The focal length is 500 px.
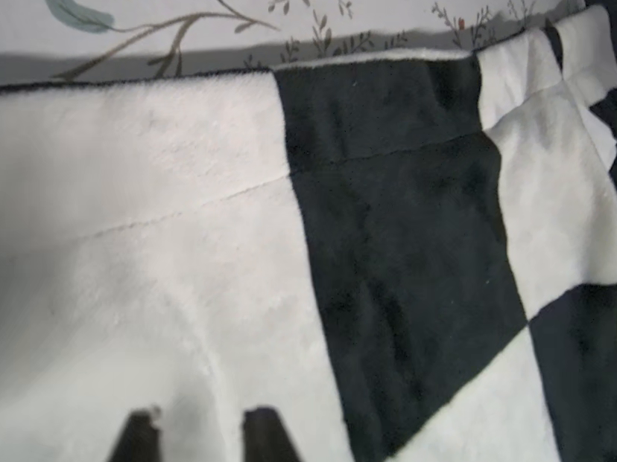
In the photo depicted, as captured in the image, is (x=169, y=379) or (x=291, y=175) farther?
(x=291, y=175)

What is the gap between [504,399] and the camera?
0.915ft

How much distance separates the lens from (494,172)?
11.38 inches

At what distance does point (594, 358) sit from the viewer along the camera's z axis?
0.349 meters

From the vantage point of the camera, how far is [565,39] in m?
0.401

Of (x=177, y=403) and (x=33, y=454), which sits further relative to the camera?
(x=177, y=403)

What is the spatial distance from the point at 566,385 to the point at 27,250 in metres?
0.299

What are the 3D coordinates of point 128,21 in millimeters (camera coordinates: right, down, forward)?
(-57, -62, 145)

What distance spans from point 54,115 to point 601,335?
1.115 ft

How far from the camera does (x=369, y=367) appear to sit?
210 mm

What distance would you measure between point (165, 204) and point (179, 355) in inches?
1.65

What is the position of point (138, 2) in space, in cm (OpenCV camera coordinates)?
(-5.5, -7.0, 14.8)

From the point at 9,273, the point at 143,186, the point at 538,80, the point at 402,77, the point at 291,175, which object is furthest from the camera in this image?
the point at 538,80

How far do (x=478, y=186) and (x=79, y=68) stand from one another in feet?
0.686

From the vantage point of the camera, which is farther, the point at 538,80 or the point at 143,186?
the point at 538,80

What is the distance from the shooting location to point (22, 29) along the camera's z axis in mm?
120

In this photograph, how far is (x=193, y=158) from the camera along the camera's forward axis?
0.157m

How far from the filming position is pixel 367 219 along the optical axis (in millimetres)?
217

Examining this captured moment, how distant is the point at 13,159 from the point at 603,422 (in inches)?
13.61

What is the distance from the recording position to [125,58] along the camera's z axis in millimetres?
144

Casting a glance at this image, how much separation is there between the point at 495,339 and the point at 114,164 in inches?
8.14

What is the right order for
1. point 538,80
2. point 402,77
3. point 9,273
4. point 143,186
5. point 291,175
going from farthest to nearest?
point 538,80
point 402,77
point 291,175
point 143,186
point 9,273

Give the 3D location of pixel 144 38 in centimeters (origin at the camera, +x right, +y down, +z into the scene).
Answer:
(-5.3, -5.8, 14.9)
